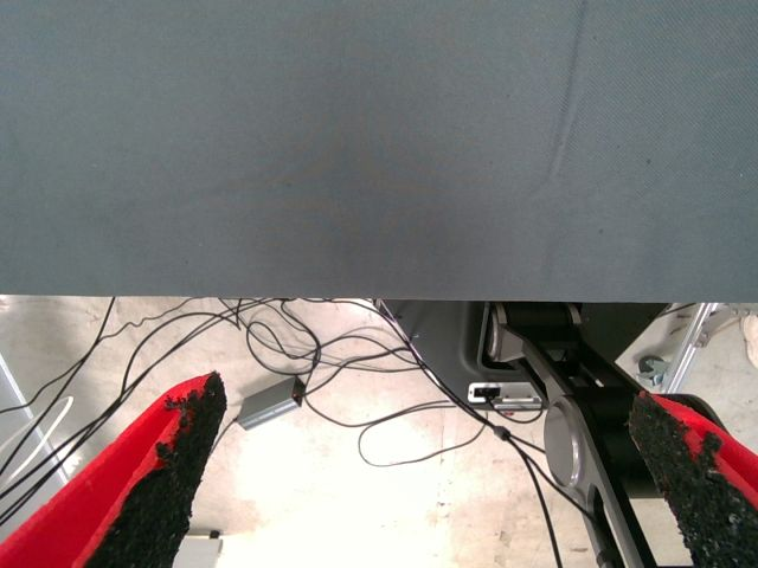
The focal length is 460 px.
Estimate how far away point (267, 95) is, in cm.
20.1
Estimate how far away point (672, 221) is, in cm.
23.6
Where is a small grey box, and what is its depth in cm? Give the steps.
Position in the image: (282, 397)
Opposite edges: (237, 418), (305, 387)
Apparent span = sqrt((305 - 237)**2 + (418 - 387)**2) = 75 px
True span ~ 24.1 cm
Distance from the camera = focal length * true span / apparent span = 460 * 24.1 / 75 = 147.8 cm
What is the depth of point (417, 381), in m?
1.486
